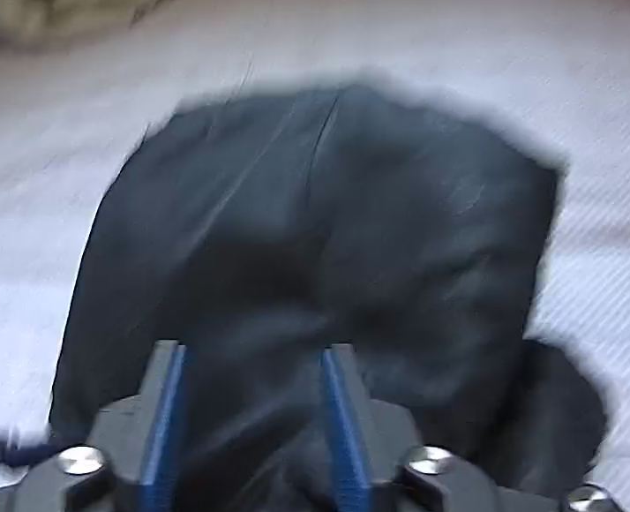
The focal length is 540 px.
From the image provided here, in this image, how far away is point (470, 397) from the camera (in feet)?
0.67

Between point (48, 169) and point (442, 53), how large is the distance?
482 mm

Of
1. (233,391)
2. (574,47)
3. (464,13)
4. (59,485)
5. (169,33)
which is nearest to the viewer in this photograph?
(59,485)

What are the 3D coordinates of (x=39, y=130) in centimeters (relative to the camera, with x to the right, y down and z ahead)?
(-37.3, -17.0, 66.4)

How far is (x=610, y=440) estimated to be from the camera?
0.27m

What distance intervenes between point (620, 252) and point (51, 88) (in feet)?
2.52

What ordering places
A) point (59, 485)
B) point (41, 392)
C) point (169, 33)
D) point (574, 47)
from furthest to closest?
point (169, 33) → point (574, 47) → point (41, 392) → point (59, 485)

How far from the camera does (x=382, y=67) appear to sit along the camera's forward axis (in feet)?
1.87

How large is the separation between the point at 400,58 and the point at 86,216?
1.241ft

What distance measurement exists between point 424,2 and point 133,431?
686mm

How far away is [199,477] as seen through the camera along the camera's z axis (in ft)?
0.75

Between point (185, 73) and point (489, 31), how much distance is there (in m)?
0.38

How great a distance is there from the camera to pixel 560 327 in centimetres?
32.6

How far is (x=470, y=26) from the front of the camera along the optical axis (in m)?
0.58

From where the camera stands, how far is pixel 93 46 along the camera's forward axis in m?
0.80

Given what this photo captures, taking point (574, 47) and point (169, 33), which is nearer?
point (574, 47)

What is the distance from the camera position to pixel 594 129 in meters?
0.43

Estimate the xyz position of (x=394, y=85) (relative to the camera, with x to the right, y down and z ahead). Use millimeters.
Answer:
(85, -174, 543)

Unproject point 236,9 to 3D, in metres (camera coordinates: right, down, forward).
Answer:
(-0.112, -0.369, 0.755)

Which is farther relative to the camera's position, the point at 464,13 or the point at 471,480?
the point at 464,13

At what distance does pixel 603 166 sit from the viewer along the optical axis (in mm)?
402

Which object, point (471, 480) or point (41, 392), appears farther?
point (41, 392)

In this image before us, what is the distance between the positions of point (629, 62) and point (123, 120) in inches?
23.06
